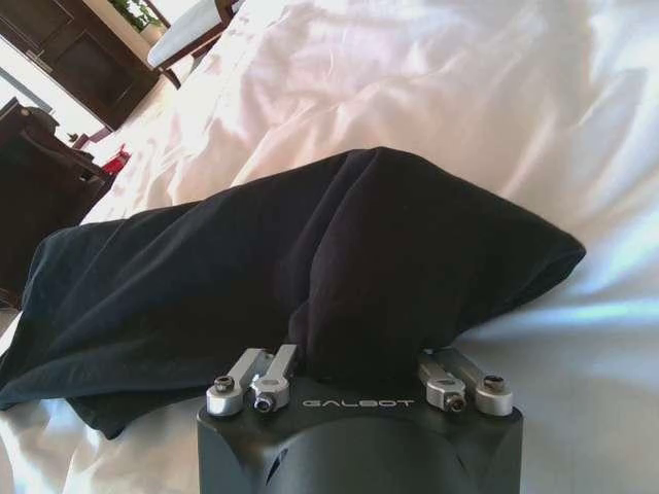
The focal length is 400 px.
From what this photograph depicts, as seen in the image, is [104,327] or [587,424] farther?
[104,327]

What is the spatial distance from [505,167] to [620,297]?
0.09 m

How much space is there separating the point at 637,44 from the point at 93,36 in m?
5.24

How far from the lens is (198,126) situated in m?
0.54

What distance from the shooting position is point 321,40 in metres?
0.47

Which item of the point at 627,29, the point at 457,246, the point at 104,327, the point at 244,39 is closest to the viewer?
the point at 457,246

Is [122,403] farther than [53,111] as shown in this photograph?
No

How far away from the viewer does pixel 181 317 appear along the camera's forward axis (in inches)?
10.97

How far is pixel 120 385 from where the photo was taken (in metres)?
0.26

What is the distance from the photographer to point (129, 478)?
0.23 meters

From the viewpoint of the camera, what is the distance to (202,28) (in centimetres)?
312.3

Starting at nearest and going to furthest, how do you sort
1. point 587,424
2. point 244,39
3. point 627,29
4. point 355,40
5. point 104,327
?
1. point 587,424
2. point 627,29
3. point 104,327
4. point 355,40
5. point 244,39

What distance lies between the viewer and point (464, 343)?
18.2cm

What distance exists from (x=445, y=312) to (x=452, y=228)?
3.7cm

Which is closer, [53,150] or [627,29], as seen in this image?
[627,29]

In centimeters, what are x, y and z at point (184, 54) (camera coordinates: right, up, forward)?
(-117.2, 164.6, 335.7)

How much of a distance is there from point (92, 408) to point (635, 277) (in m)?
0.32

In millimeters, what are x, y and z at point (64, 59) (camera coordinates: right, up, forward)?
(-2615, 1922, 4014)

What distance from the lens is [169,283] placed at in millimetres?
287

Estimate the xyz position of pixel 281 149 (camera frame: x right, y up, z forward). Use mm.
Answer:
(-39, 91, 366)

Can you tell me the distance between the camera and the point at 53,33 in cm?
394.4

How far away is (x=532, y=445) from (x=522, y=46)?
10.18 inches

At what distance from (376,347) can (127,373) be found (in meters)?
0.19
